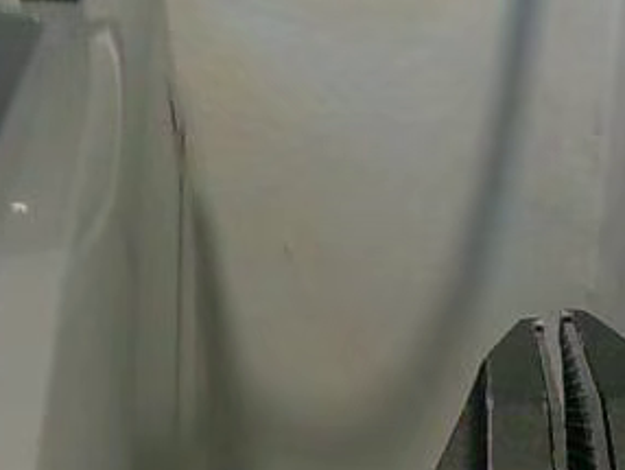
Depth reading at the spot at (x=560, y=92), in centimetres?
67.3 centimeters
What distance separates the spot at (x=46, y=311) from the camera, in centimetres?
19.0 centimeters
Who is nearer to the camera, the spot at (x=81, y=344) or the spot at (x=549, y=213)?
the spot at (x=81, y=344)
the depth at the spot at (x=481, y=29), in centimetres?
64.5 centimeters
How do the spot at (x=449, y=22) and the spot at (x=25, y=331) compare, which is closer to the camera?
the spot at (x=25, y=331)
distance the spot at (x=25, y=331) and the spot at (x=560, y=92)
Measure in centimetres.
56.3 centimeters
